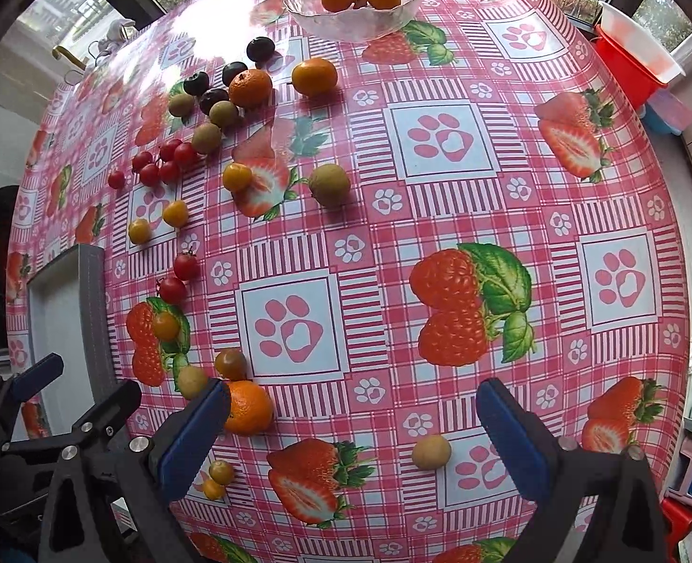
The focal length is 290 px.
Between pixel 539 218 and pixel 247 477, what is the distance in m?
0.30

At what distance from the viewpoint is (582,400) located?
0.505 feet

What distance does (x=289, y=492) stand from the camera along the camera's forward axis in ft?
0.60

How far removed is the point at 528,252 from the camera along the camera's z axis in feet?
0.56

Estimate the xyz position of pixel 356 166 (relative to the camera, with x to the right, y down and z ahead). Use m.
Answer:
(0.007, -0.081, 0.195)

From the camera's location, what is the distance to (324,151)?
0.20 meters

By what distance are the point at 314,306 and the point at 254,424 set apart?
0.287ft

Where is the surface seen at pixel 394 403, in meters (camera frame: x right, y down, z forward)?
(0.032, 0.080, 0.179)

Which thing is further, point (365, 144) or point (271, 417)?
point (365, 144)

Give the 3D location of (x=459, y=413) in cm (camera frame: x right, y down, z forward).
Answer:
(7.6, 8.8, 17.1)

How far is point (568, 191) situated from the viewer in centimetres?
16.8

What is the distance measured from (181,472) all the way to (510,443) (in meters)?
0.10

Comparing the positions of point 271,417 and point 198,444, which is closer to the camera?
point 198,444

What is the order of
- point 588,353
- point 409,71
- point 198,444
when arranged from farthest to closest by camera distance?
1. point 409,71
2. point 588,353
3. point 198,444

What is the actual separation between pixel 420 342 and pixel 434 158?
0.13 meters

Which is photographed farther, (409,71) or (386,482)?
(409,71)

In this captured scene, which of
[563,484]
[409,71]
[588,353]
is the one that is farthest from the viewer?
[409,71]

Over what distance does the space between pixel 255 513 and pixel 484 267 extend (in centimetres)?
27.1

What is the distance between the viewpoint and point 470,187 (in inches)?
7.19

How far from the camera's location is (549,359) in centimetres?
16.3

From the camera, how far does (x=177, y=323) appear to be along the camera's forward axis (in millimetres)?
200

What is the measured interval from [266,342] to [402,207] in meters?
0.13

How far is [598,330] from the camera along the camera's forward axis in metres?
0.16
